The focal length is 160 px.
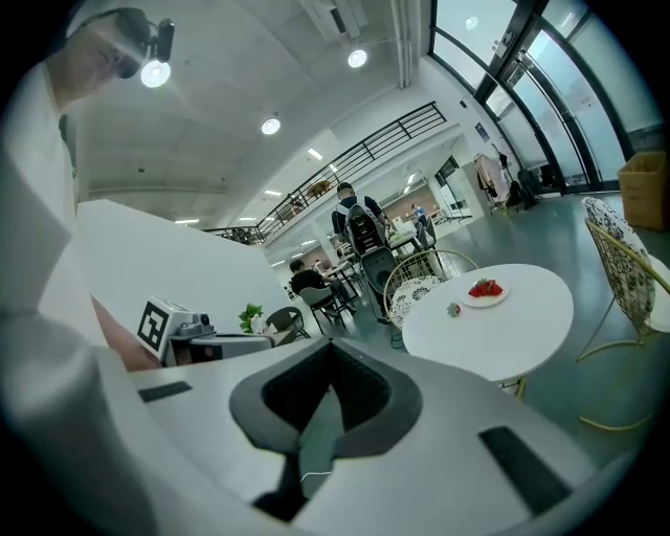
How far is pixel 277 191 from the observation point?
18.259 feet

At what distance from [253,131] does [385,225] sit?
5258 mm

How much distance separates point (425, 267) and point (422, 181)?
15.578 feet

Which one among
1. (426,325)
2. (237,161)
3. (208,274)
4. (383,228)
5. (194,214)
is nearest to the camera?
(426,325)

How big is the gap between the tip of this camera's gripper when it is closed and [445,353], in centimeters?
35.4

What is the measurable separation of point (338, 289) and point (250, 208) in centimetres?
569.3

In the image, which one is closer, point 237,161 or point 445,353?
point 445,353

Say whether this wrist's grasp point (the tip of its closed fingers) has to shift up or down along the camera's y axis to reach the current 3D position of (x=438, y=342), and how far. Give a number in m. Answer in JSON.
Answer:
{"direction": "down", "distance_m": 0.145}

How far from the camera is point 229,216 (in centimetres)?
593.0

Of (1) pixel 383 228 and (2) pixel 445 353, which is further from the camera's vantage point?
(1) pixel 383 228

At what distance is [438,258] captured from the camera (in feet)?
7.51

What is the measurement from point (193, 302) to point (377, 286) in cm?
249.5

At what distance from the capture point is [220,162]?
4.12 metres

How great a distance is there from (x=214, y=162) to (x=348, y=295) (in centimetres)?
592.9

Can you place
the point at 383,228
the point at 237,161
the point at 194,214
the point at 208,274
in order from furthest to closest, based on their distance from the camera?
the point at 194,214 > the point at 237,161 > the point at 208,274 > the point at 383,228

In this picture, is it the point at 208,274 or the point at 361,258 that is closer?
the point at 361,258

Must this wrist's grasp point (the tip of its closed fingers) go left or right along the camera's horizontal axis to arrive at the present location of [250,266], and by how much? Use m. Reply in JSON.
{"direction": "left", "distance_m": 1.950}

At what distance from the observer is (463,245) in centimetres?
274.5

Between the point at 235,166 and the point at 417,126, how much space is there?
6.09 meters

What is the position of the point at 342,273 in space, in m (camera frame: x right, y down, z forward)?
(0.170, 0.188, 3.144)

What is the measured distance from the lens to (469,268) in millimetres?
1935

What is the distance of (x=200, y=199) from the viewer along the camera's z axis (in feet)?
15.93

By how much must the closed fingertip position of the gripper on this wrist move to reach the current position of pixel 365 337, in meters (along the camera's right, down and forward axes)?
(0.366, 0.782, 1.584)

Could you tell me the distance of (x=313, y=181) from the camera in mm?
5196

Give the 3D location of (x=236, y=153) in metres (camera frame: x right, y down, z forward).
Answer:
(-3.249, -3.677, 4.111)

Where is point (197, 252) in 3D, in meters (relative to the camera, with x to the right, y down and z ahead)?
(-2.424, -0.204, 2.290)

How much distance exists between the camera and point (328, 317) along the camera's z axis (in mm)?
2718
